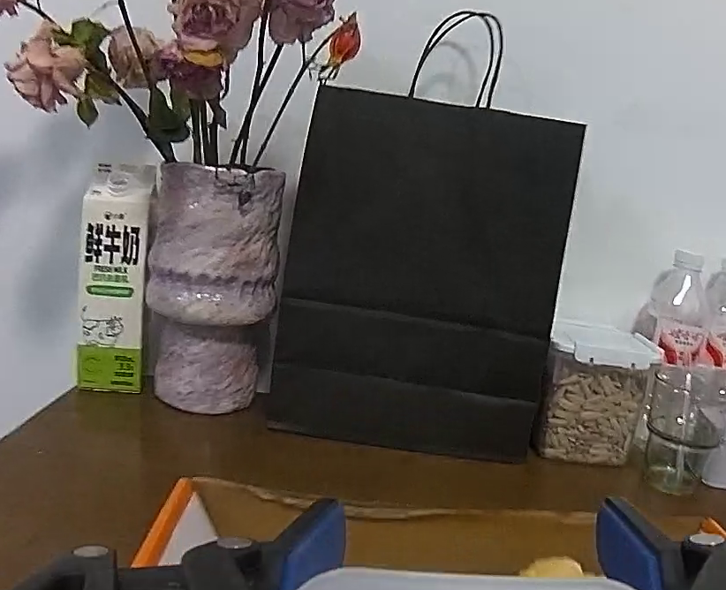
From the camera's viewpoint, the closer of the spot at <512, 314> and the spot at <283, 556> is the spot at <283, 556>.
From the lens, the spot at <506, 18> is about 67 cm away.
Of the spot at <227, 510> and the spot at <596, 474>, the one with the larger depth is the spot at <596, 474>.
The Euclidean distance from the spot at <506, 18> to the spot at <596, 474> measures 50 cm.
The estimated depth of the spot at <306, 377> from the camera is 63 cm.
